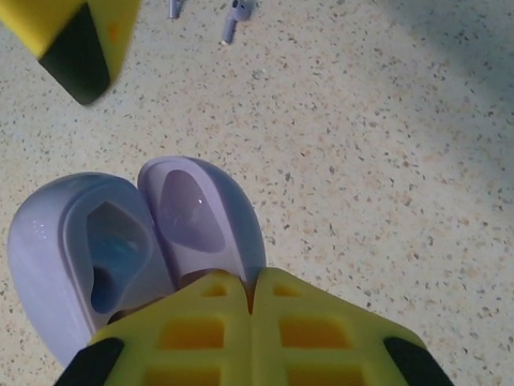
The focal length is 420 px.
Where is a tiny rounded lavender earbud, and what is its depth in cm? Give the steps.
Location: (240, 11)
Edges: (227, 44), (244, 0)
Span in the image = sqrt((244 - 227)^2 + (44 - 0)^2) = 47 px
Physical span ≈ 3.2 cm
Depth = focal length * physical span / span in the image = 420 * 3.2 / 47 = 28.6 cm
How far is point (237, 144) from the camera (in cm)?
27.1
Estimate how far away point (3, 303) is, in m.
0.306
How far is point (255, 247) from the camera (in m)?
0.088
